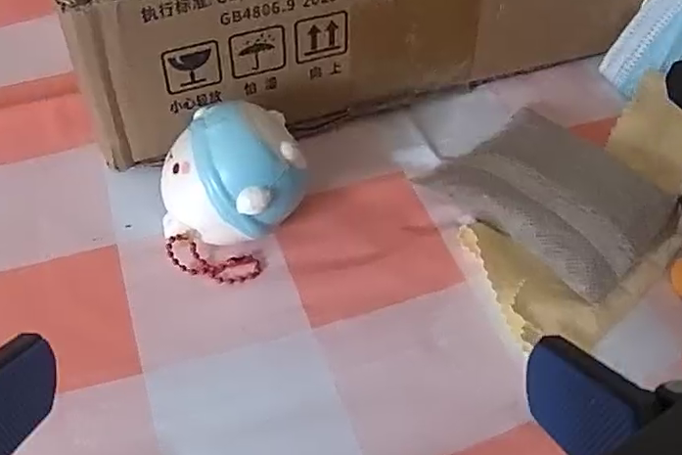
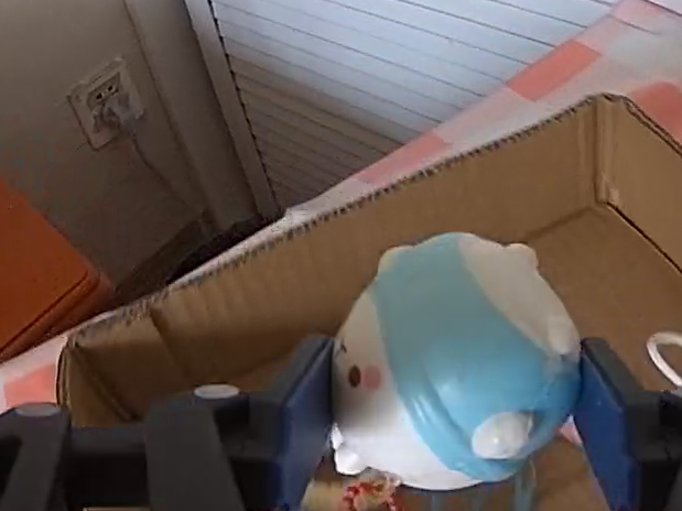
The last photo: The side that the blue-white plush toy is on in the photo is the right.
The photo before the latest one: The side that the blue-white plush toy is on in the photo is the left.
